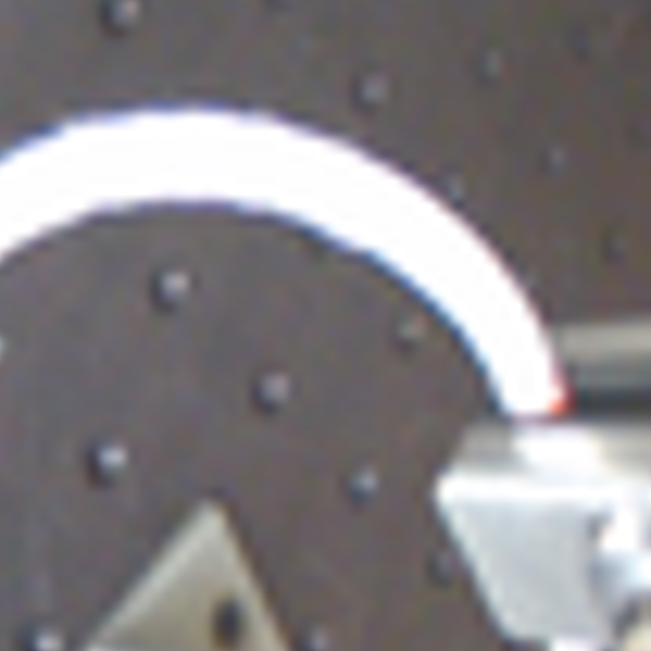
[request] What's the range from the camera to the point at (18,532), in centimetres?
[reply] It's roughly 19.3 centimetres from the lens.
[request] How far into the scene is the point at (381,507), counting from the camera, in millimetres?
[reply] Looks like 243 millimetres.
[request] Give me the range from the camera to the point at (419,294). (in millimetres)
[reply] It's about 252 millimetres away.
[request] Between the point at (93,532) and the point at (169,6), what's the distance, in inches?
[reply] Close to 2.6 inches.
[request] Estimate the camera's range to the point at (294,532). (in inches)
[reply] Roughly 9.0 inches from the viewpoint.
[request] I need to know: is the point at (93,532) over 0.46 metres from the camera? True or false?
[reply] False
